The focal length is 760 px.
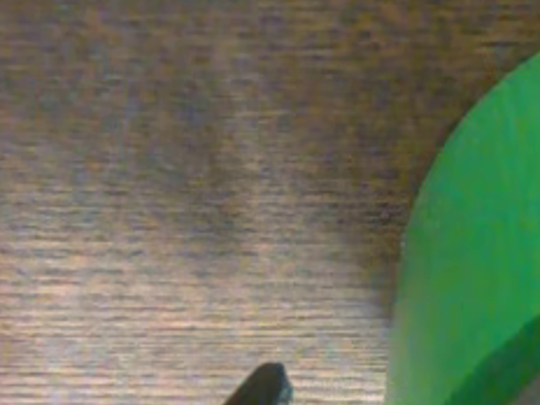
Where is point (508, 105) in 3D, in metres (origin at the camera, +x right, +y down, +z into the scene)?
(0.028, -0.011, 0.087)

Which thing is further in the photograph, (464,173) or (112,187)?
(112,187)

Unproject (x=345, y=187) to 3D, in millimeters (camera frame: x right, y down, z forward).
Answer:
(11, -2, 105)

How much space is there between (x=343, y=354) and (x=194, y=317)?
0.023 metres

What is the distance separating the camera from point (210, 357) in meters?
0.123

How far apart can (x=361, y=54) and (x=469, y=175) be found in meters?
0.023

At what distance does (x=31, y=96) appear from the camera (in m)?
0.109

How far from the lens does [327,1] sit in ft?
0.308

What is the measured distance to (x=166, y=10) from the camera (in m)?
0.099

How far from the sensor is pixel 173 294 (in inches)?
4.69

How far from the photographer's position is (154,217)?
0.114 m

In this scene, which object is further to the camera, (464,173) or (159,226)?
(159,226)

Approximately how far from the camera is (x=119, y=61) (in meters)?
0.104

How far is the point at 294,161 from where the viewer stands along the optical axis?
0.344ft

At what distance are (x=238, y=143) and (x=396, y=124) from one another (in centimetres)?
2.2

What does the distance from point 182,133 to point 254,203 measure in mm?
14

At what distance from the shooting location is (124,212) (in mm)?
114

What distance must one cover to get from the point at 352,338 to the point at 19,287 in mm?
51

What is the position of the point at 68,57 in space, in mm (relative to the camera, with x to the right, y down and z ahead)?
(-26, -20, 105)

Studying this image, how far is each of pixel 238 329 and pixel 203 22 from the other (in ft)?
0.156
